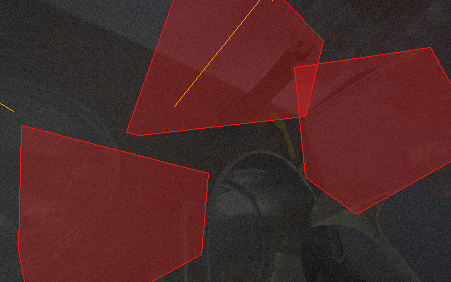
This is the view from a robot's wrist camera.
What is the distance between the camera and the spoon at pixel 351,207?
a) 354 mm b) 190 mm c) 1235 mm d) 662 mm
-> b) 190 mm
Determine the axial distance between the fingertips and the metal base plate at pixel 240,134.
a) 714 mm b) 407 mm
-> b) 407 mm
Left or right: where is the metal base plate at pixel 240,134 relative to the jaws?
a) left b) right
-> b) right
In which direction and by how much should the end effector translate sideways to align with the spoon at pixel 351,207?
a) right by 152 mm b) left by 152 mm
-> a) right by 152 mm
